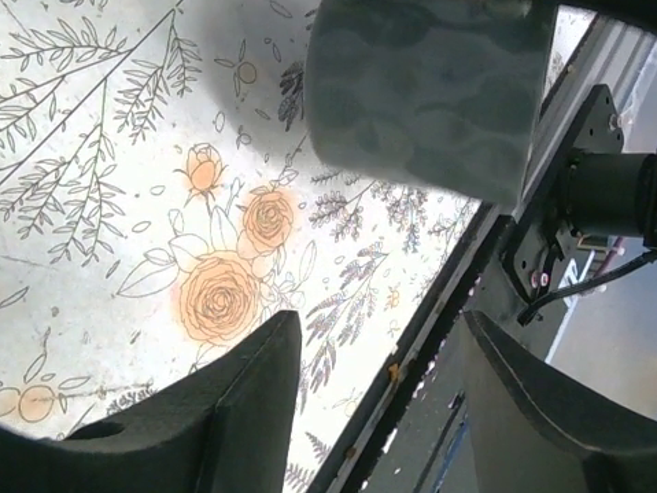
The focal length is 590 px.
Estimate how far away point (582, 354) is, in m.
0.52
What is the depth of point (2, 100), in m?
0.19
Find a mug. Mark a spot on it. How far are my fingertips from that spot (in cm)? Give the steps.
Where the fingertips would meet: pixel (383, 315), depth ≈ 14.9 cm
Mug: pixel (427, 59), depth ≈ 20.0 cm
Forward = object depth - fingertip depth = 20.0 - 14.9 = 5.1 cm
Right of the fingertips ≈ 1.4 cm
Down from the fingertips ≈ -8.0 cm
Distance = sqrt(forward^2 + right^2 + down^2) = sqrt(5.1^2 + 1.4^2 + (-8.0)^2) = 9.6 cm
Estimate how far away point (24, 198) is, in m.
0.20
